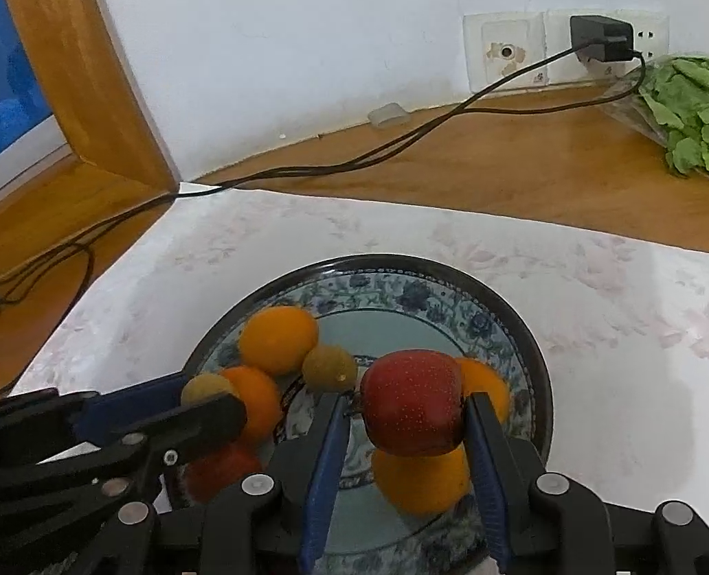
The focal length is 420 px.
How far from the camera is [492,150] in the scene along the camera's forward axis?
32.7cm

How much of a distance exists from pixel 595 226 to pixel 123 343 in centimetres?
32.7

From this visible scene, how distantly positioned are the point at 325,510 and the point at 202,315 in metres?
0.204

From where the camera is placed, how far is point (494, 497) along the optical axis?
0.075m

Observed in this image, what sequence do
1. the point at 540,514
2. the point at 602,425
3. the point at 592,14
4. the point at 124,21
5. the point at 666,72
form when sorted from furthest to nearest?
the point at 592,14
the point at 124,21
the point at 666,72
the point at 602,425
the point at 540,514

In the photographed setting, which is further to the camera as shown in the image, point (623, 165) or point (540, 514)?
point (623, 165)

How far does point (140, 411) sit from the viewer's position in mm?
147

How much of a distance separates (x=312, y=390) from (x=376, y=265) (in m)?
0.078

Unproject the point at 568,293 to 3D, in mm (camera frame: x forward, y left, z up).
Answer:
(203, -112, -3)

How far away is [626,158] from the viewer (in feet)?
0.924

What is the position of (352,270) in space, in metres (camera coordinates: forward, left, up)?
(0.231, 0.001, 0.009)

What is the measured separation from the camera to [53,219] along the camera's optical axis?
415 millimetres

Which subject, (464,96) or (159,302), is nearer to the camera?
(159,302)

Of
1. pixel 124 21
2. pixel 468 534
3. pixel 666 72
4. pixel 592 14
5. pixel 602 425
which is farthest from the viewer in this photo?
pixel 592 14

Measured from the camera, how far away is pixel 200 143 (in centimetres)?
41.2

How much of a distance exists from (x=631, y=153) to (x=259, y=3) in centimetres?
35.6

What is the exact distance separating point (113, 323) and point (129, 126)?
21.4cm

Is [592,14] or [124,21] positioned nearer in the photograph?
[124,21]

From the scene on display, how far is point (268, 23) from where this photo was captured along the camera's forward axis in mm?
339

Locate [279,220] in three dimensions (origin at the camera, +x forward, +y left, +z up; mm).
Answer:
(321, 58, 51)

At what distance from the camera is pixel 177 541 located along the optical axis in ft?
0.221

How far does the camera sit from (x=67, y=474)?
8.3 cm
